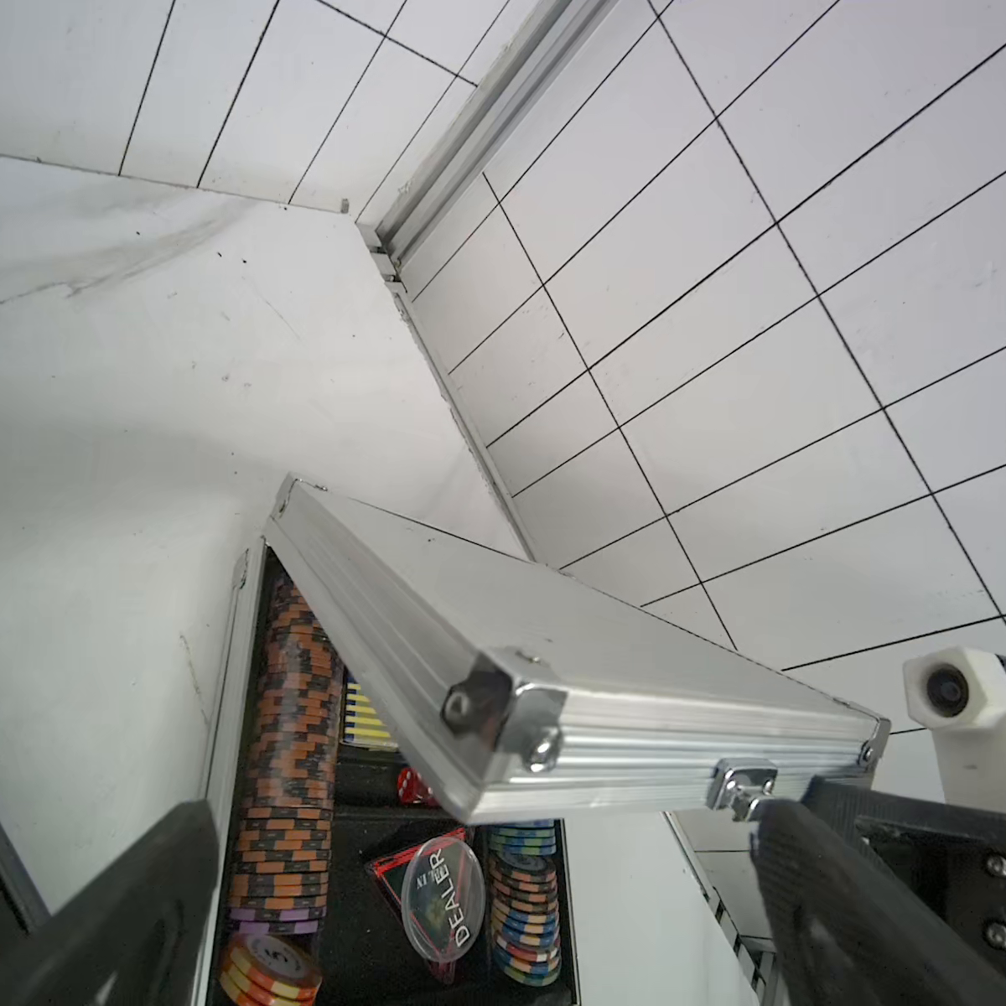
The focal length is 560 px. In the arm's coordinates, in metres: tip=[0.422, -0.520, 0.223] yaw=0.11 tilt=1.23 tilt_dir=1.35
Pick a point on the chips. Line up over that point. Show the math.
Chips: pixel (284, 739)
Going straight down, the gripper lands at: (110, 891)
Error right in the picture ≈ 0.035 m
Error up in the picture ≈ 0.049 m
Picture right, in the arm's axes = (cos(yaw), sin(yaw)) = (cos(0.11), sin(0.11)) = (0.994, 0.110)
Picture up, in the arm's axes = (-sin(yaw), cos(yaw)) = (-0.110, 0.994)
Move = error right × picture right + error up × picture up = 0.035 × (0.994, 0.110) + 0.049 × (-0.110, 0.994) = (0.029, 0.053) m
Target = tip + move = (0.422, -0.520) + (0.029, 0.053) = (0.451, -0.467) m
Distance to move = √(0.029² + 0.053²) = 0.060 m
Lined up before moving (within 0.02 m)? 0.060 ≥ 0.02, so no
